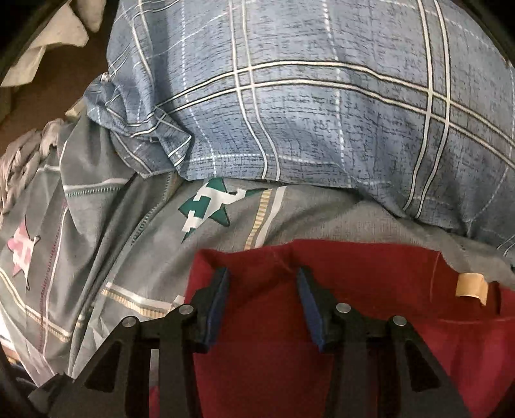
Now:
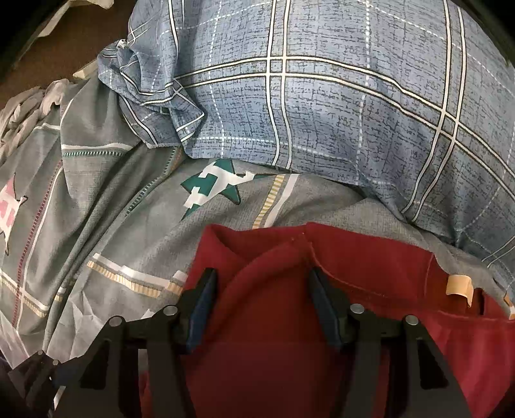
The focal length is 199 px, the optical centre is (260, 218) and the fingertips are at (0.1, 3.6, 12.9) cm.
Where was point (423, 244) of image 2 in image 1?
[428, 242]
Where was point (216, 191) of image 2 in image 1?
[211, 212]
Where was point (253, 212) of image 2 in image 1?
[244, 232]
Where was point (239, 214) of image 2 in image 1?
[231, 235]
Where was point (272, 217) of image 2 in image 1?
[262, 235]
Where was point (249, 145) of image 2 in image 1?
[238, 161]
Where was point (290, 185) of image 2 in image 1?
[278, 200]
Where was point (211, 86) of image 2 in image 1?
[191, 108]
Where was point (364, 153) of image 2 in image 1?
[349, 155]
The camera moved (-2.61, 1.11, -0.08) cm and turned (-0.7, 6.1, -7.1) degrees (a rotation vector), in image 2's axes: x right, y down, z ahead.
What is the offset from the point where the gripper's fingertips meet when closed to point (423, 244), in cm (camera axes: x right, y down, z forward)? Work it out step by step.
In image 1: (428, 242)
Lens distortion: too large to triangulate
Depth by eye ~ 13.7 cm
Right of the camera ~ 15.2 cm
Down from the camera ~ 2.4 cm
From the fingertips = (right, down, depth) - fingertips = (15.2, 2.4, 13.7) - (0.1, 3.6, 12.9) = (15.1, -1.2, 0.8) cm
Between the fingers? no
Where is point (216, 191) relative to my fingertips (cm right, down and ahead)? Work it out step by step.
In image 1: (211, 212)
Lens distortion: small
Corrected for the turn = (211, 212) rotated by (0.7, -6.1, 7.1) degrees = (189, 202)
Shift in x = 189 - 216 = -27 px
Pixels from centre = 189 - 260 = -71 px
Depth = (focal length * move right - pixels from centre * move ahead) / shift = (199 * (-2.61) - (-71) * (-0.08)) / (-27) = (-519.39 - 5.68) / (-27) = -525.07 / (-27) = 19.4 cm
Right of the camera ~ -4.3 cm
Down from the camera ~ -2.8 cm
From the fingertips = (right, down, depth) - fingertips = (-4.3, -2.8, 19.4) - (0.1, 3.6, 12.9) = (-4.4, -6.4, 6.5) cm
Between the fingers? no
